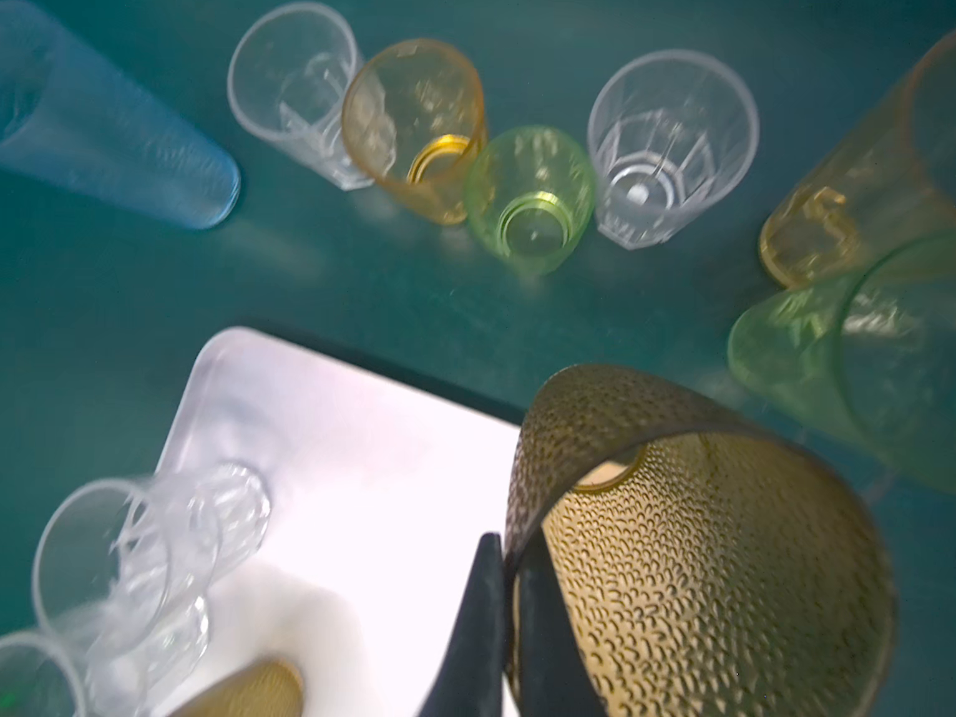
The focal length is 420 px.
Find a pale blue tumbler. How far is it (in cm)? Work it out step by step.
Location: (67, 117)
Edges: (67, 189), (109, 62)
Size in pixels = √((109 - 67)² + (189 - 62)²) = 134 px
Physical size ≈ 7.5 cm
Distance from the camera = focal length · physical size / size in pixels = 420 · 7.5 / 134 = 23.5 cm
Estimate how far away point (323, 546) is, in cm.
29.6
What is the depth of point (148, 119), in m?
0.266
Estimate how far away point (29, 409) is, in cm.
34.8
